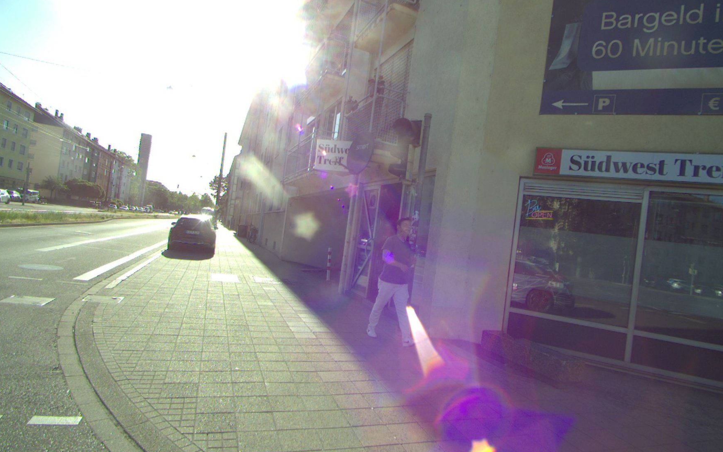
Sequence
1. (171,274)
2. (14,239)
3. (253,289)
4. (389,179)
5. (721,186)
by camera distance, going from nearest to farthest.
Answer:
(721,186)
(389,179)
(253,289)
(171,274)
(14,239)

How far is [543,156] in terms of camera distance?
6.23m

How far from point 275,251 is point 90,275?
11050mm

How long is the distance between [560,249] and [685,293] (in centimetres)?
162

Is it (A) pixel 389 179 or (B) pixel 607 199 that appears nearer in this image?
(B) pixel 607 199

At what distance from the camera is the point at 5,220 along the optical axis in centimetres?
1554

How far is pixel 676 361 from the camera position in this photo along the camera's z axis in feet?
18.4

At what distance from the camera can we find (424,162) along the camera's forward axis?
6418 millimetres

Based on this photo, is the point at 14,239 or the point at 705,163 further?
the point at 14,239

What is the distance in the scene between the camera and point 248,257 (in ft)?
55.8

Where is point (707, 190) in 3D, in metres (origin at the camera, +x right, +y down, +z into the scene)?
(4.67, -0.47, 5.62)

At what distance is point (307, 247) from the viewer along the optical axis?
17.7m

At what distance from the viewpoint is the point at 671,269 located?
5.73 m

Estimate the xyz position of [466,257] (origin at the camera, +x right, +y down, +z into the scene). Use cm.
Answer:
(170, 49, 663)

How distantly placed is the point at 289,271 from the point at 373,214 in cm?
486

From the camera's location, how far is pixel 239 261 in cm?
1519

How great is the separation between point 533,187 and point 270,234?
16830 mm

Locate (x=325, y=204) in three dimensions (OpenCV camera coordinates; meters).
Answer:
(-1.63, -0.93, 17.97)

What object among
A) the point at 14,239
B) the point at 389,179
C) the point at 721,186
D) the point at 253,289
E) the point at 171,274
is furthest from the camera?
the point at 14,239

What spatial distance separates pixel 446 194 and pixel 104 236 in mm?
18072

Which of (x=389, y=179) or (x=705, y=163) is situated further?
(x=389, y=179)

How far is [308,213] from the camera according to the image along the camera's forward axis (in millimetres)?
17734

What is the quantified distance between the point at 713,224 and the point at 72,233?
21837mm
